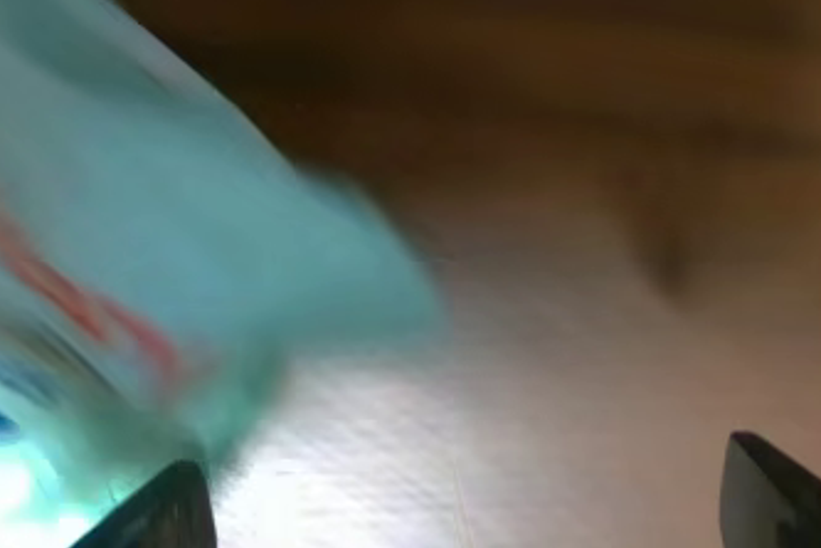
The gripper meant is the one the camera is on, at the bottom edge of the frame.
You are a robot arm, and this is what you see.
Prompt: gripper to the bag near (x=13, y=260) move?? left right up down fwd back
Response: 54 millimeters to the left; 26 millimeters up; 16 millimeters forward

